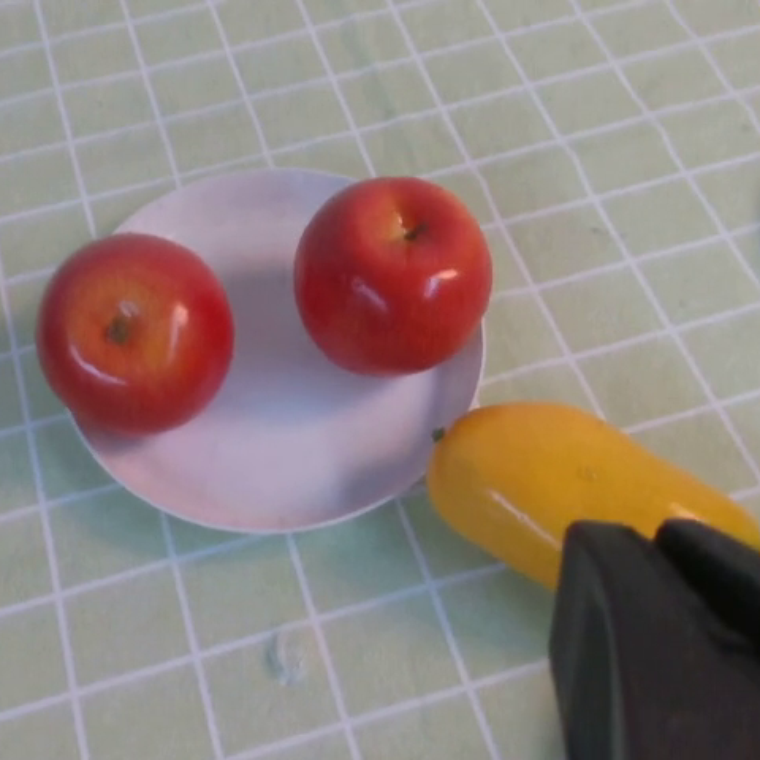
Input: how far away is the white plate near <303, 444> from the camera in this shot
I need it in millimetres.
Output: Around 409 millimetres.
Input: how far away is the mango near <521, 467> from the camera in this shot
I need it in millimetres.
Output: Around 341 millimetres.
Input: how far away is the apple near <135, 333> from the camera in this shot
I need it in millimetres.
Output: Around 355 millimetres.
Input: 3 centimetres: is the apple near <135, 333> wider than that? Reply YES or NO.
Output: YES
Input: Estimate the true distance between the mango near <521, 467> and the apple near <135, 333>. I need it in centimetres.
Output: roughly 14.9 centimetres
